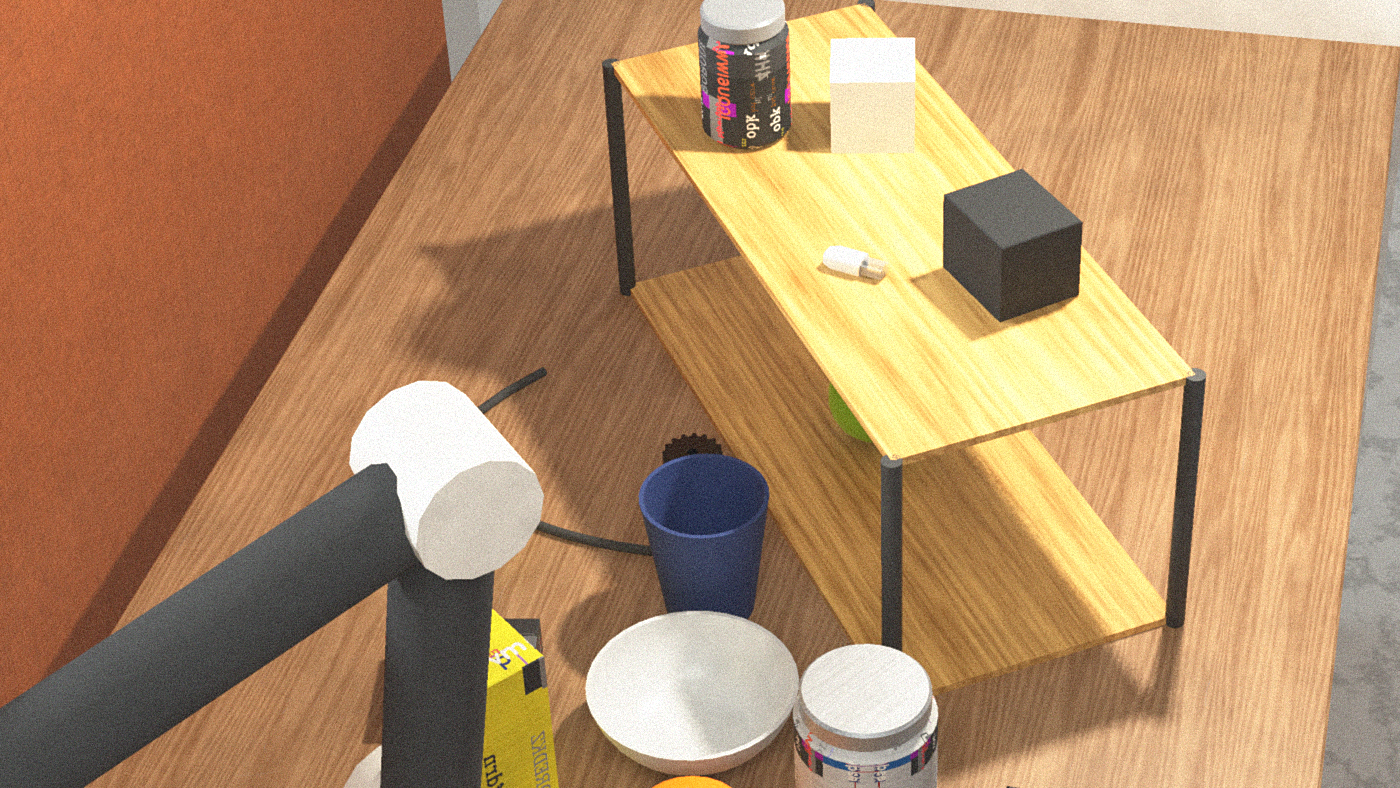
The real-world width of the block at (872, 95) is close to six centimetres.
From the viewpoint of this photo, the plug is one hundred seventy-five centimetres away.
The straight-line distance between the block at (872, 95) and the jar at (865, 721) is forty-eight centimetres.
